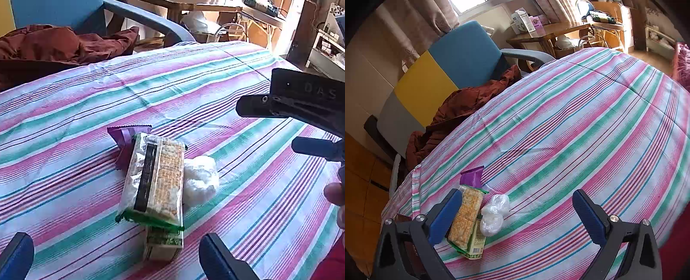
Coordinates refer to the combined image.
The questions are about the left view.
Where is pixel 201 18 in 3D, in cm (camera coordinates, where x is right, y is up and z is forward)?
(16.8, 58.7, 107.2)

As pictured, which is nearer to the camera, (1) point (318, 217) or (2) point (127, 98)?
(1) point (318, 217)

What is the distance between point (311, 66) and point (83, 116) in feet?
8.972

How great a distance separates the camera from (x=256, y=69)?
0.566m

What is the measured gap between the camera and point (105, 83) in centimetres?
39.2

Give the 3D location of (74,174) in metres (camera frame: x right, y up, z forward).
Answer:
(-0.109, -0.038, 0.251)

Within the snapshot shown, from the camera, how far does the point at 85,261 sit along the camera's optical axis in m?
0.184

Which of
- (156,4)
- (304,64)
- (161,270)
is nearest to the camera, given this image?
(161,270)

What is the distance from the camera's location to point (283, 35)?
1.913 metres

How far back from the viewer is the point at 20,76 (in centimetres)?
41.0

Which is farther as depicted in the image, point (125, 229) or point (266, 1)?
point (266, 1)

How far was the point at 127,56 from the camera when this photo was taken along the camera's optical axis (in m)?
0.481

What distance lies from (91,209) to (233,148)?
208 millimetres

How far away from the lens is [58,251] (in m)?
0.185

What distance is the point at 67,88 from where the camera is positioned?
1.195 ft

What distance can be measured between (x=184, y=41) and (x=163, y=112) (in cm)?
41.8

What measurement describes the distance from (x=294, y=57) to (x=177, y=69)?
229.1cm
